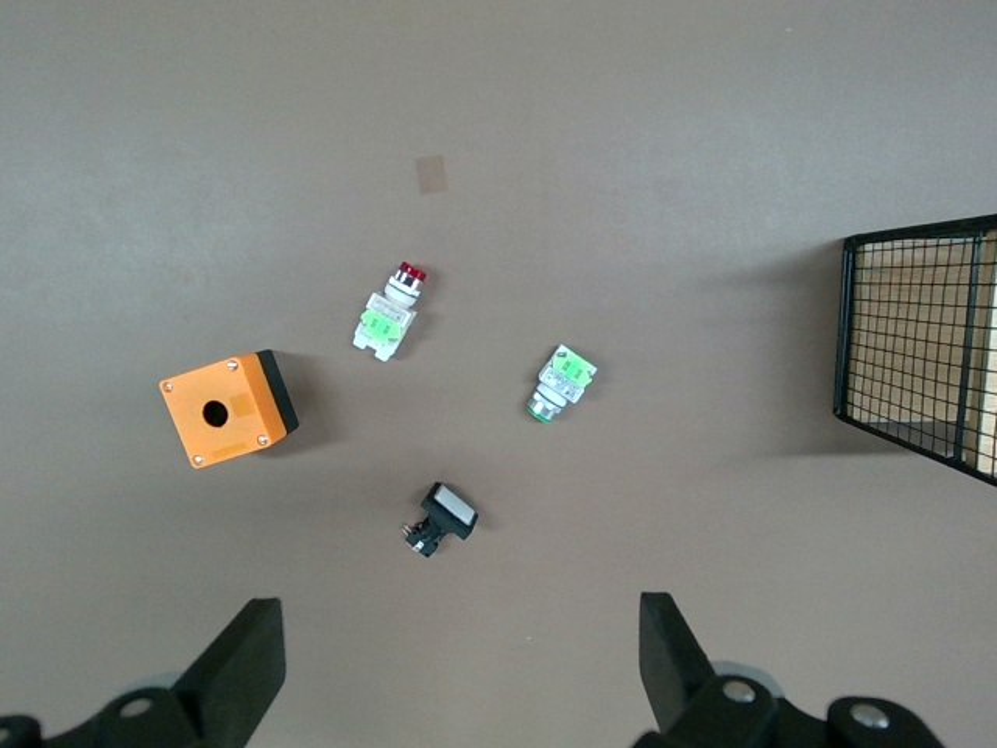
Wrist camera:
Find: distance between gripper tips and the orange box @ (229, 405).
(A) 0.383m
(B) 0.790m
A
